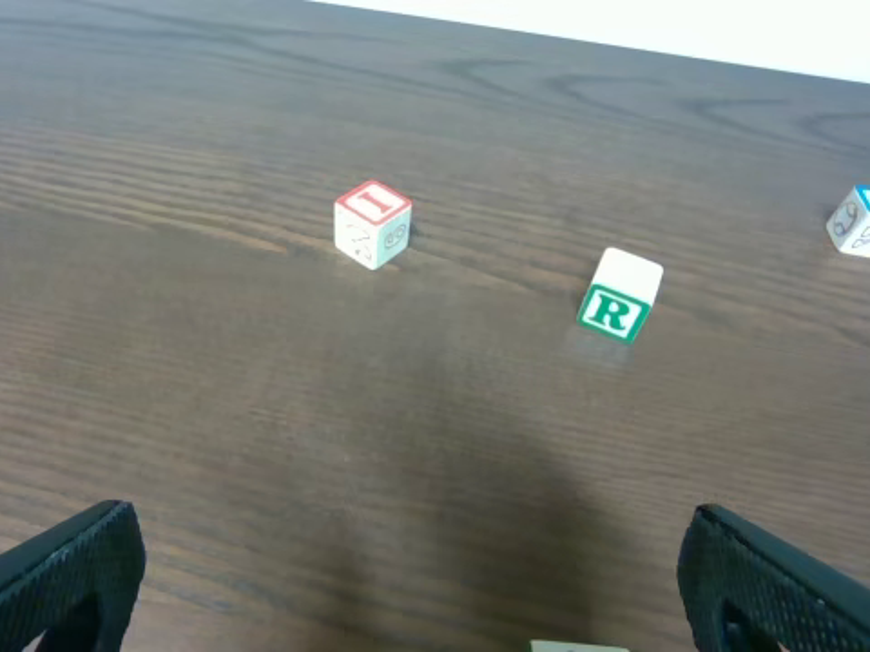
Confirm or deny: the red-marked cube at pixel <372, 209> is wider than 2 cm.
Yes.
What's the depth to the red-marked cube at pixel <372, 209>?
About 30.0 cm from the camera.
